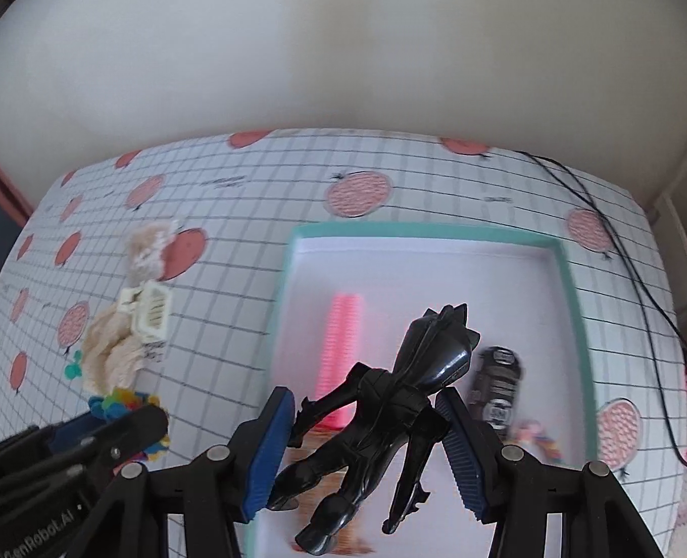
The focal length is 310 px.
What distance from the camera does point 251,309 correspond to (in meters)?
0.256

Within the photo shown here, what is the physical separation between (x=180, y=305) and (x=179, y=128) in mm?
418

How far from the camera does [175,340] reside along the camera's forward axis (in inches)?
9.85

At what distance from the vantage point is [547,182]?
30.1cm

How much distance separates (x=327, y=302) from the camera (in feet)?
0.808

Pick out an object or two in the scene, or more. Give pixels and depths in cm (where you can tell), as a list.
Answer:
- black cable (648, 295)
- tray (427, 231): 24.7 cm
- small dark toy car (497, 385): 16.9 cm
- pink comb (341, 340): 20.5 cm

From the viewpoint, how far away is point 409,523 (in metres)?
0.154

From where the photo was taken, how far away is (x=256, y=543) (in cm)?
14.5

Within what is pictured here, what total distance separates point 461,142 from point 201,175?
13.35 inches

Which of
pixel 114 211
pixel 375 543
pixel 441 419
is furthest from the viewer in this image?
pixel 114 211

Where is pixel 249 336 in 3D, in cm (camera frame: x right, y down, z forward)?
(-7.7, 4.6, 24.3)

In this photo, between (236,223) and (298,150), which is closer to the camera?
(236,223)

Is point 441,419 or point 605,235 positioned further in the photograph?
point 605,235

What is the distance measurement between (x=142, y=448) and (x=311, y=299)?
17.0cm

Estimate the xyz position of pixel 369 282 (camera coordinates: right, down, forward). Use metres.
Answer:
(0.021, 0.002, 0.251)

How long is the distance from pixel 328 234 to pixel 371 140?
176 millimetres

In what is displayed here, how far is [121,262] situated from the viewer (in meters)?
0.316

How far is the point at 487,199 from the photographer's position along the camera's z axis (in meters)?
0.292
